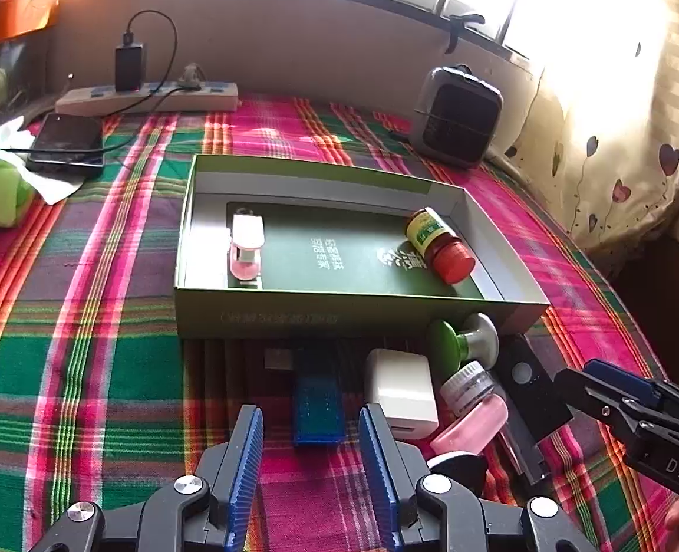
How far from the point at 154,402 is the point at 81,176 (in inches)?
8.90

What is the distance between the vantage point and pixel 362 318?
0.610 ft

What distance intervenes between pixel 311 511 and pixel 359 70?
2.101 feet

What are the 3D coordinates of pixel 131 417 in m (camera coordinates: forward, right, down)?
(0.132, -0.092, 0.061)

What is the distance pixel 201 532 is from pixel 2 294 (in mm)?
205

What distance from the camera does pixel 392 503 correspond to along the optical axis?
68mm

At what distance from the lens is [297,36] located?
0.511 metres

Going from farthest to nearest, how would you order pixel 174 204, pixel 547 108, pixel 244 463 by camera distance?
pixel 547 108, pixel 174 204, pixel 244 463

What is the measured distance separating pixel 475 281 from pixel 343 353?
5.65 inches

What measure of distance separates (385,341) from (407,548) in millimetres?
149

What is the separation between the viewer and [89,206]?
0.228 m

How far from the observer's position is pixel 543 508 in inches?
2.36

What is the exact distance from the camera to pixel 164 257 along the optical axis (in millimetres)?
209

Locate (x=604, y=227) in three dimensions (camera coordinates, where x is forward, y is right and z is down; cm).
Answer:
(57.5, 52.4, -11.3)

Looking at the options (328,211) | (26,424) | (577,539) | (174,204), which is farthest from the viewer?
(328,211)

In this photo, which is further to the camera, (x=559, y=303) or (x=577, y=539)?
(x=559, y=303)

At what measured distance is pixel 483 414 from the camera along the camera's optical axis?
0.158m

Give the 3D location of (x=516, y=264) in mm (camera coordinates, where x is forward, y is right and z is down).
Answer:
(263, 139, -12)

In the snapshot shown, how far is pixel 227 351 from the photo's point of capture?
173 millimetres

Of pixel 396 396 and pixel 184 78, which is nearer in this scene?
pixel 396 396

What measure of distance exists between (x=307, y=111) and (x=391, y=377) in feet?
1.522

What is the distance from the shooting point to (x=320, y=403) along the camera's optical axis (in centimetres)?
15.2

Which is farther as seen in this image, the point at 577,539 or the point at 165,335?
the point at 165,335
